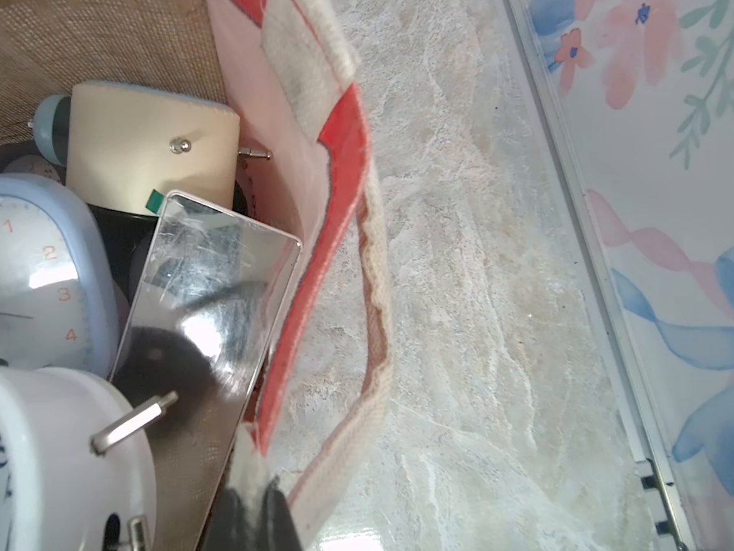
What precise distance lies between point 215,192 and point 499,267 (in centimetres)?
26.1

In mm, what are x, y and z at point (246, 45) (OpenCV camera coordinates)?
(-48, -85, 160)

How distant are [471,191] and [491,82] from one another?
0.331ft

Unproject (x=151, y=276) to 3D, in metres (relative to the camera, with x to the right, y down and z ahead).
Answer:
(-0.099, 0.000, 0.178)

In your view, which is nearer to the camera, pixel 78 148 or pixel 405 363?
pixel 78 148

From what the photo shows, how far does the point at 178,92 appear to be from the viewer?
20.3 centimetres

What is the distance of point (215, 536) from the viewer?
75mm

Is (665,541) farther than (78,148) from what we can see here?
Yes

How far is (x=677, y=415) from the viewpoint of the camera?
408 millimetres

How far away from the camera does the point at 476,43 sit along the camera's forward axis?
42.4cm

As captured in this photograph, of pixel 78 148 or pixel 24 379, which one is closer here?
pixel 24 379

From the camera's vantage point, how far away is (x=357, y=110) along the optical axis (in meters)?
0.125

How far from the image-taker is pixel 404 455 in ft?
1.119

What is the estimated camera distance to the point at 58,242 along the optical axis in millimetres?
154

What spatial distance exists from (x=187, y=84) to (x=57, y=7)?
0.063 metres

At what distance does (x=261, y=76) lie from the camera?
16.7cm

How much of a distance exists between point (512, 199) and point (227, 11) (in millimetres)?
302

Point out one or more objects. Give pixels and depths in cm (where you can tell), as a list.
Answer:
- cream clock [142, 142]: 17.9 cm
- shiny clear plate [208, 286]
